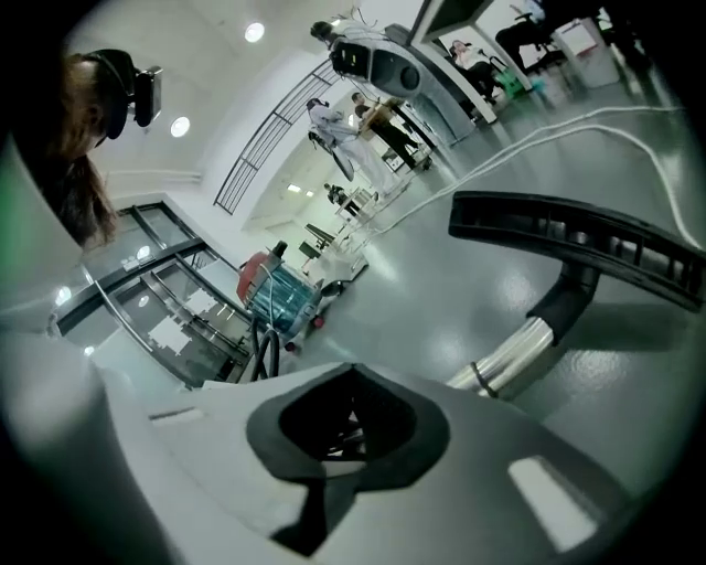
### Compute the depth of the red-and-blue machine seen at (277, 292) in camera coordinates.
Somewhere near 69.3 cm.

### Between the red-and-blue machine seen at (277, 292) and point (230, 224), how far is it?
Just about 513.2 cm.

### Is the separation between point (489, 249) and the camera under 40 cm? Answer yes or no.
Yes

